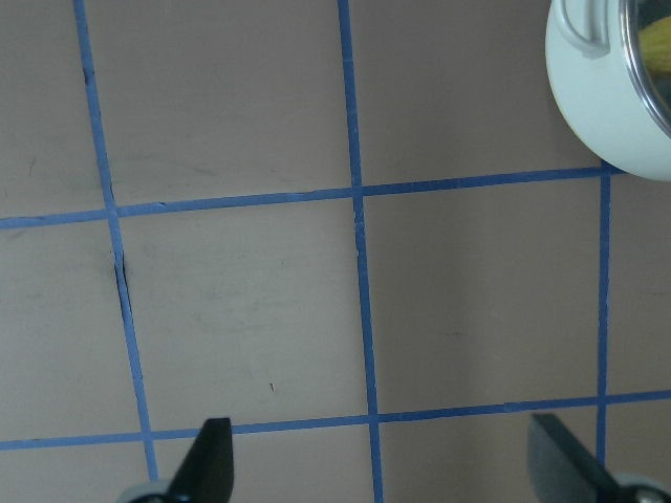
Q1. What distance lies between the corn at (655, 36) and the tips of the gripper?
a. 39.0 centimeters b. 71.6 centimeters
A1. a

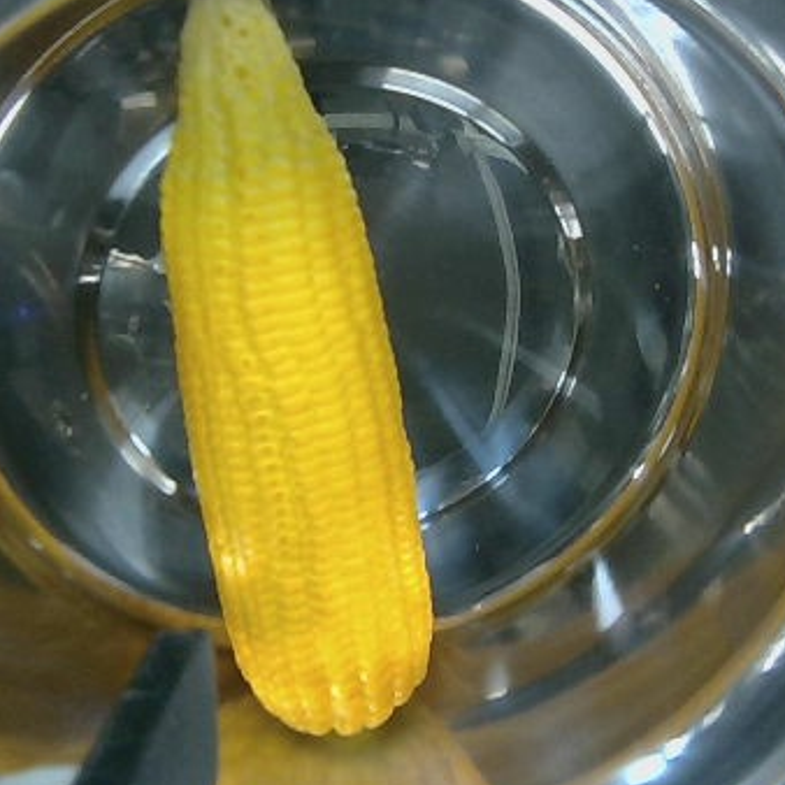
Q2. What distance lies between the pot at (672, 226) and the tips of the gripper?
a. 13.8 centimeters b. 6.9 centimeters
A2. a

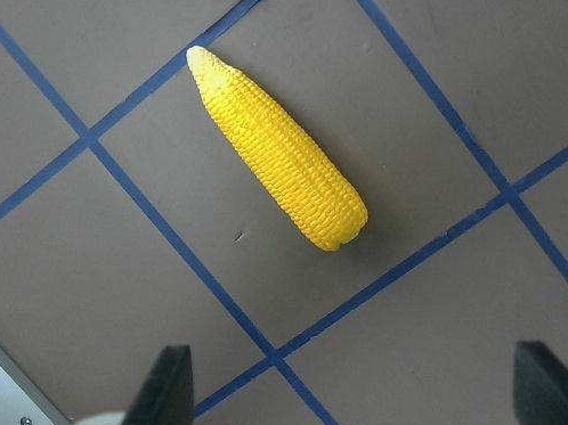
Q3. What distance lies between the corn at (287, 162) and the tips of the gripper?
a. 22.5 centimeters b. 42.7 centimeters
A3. a

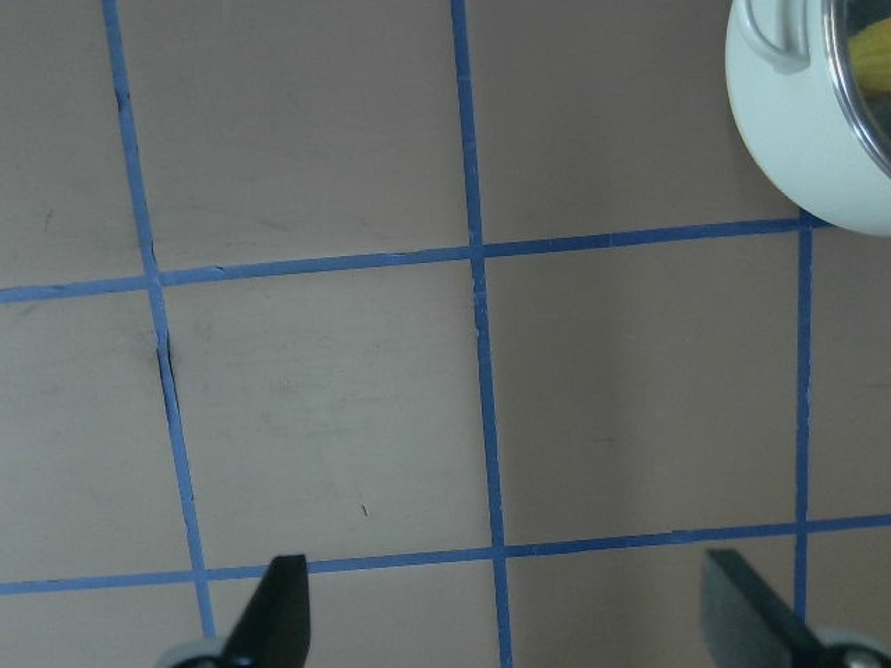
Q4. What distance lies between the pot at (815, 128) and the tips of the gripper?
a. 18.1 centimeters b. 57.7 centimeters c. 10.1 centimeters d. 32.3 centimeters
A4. d

